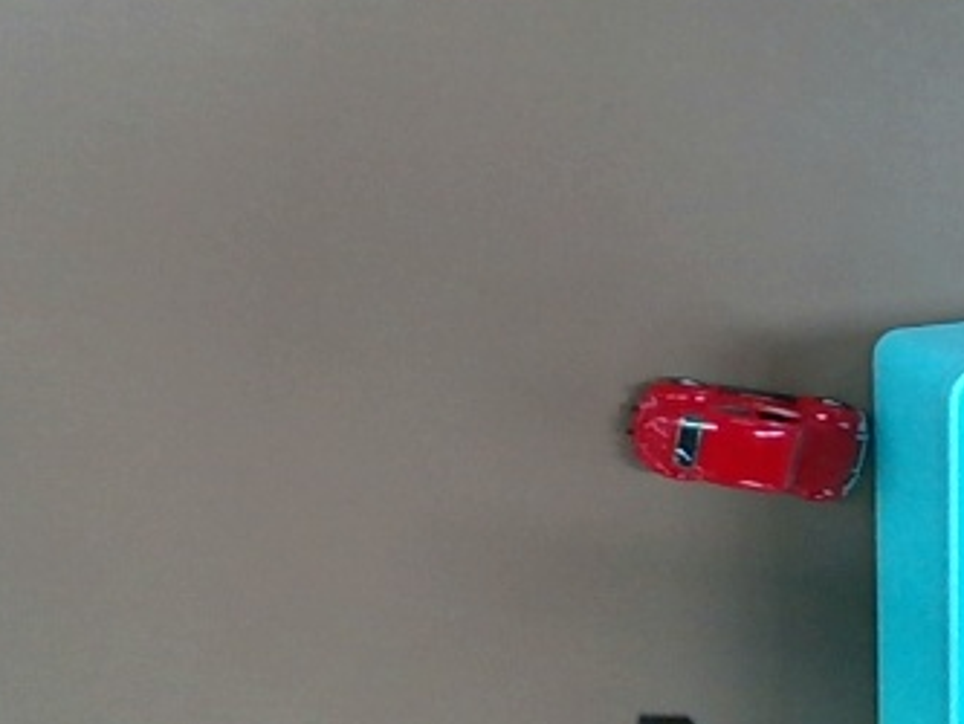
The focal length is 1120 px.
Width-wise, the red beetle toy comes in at 4.4 centimeters.
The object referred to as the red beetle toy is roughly 11.1 centimeters long.
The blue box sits 50.2 centimeters from the camera.
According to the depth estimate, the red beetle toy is 51.0 centimeters from the camera.
